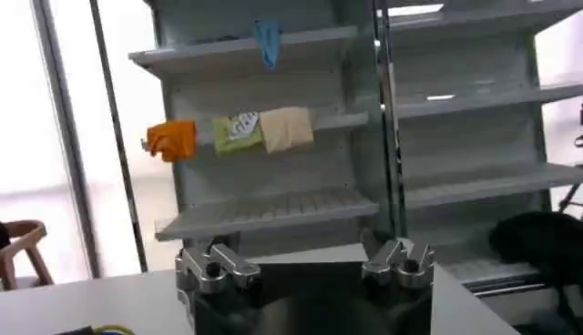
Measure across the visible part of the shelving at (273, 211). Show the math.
Physical span ≈ 86.0 cm
Edge pixels: (166, 225), (366, 199)
Apparent span = sqrt((366 - 166)^2 + (225 - 199)^2) = 202 px
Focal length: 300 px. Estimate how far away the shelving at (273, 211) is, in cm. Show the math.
Depth = focal length * physical span / apparent span = 300 * 86.0 / 202 = 127.7 cm
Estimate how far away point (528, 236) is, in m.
1.227
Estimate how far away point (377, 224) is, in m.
1.298
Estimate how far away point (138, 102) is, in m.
1.707
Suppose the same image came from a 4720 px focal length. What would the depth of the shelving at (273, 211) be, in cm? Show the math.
Depth = focal length * physical span / apparent span = 4720 * 86.0 / 202 = 2009.5 cm
